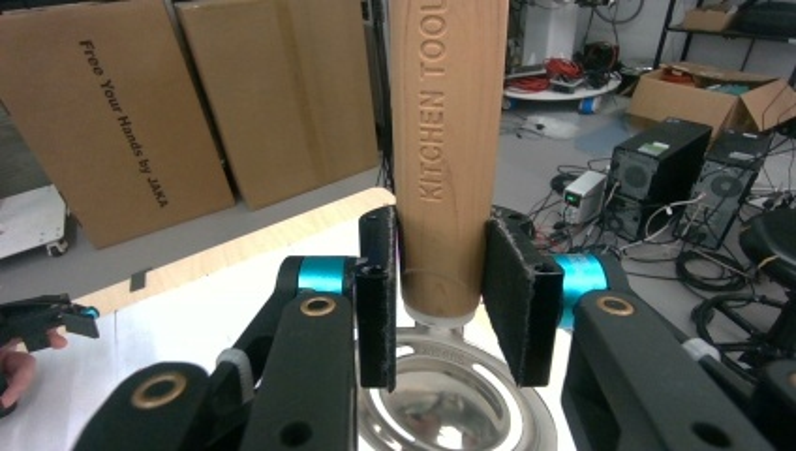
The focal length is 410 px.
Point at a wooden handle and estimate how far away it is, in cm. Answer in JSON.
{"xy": [445, 32], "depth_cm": 8.0}
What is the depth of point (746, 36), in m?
2.139
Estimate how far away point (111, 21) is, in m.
1.478
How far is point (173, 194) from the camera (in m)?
1.867
